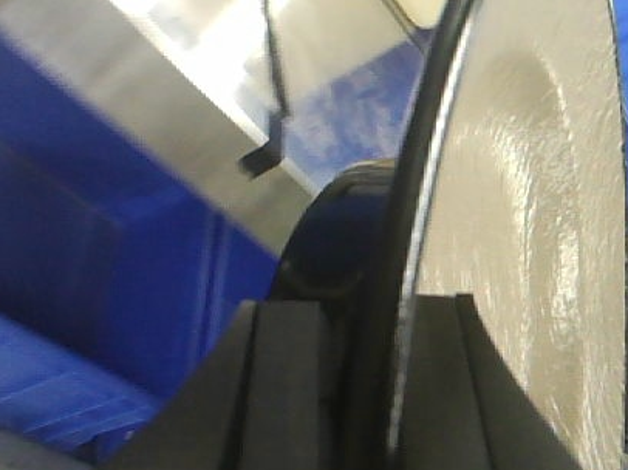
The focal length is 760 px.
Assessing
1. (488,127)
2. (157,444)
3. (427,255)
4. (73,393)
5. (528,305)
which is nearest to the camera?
(157,444)

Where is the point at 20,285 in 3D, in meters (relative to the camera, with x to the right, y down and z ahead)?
(-0.333, 0.056, 0.899)

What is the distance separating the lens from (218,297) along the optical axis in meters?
0.901

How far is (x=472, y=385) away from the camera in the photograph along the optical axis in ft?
0.306

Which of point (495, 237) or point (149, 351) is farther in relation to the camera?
point (149, 351)

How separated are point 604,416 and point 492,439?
159 mm

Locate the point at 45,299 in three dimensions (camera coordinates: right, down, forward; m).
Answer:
(-0.312, 0.073, 0.920)

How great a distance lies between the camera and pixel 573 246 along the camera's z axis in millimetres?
230

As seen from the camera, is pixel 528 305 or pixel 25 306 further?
pixel 25 306

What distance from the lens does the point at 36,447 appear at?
2.613 feet

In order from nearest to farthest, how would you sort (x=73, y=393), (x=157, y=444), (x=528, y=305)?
(x=157, y=444), (x=528, y=305), (x=73, y=393)

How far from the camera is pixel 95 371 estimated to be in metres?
0.708

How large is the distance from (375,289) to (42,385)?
2.226 ft

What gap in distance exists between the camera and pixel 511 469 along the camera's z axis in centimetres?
8.0

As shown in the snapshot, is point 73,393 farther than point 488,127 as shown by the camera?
Yes

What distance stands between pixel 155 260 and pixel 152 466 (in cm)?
90.3

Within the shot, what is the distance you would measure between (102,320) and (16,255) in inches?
5.12

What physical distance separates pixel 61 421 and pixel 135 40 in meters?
0.547

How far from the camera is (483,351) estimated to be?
0.327 feet

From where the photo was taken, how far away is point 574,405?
219 millimetres

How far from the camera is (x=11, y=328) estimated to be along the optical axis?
25.41 inches

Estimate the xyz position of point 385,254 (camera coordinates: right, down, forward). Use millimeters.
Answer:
(9, 2, 98)

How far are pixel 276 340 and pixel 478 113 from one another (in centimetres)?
9.6
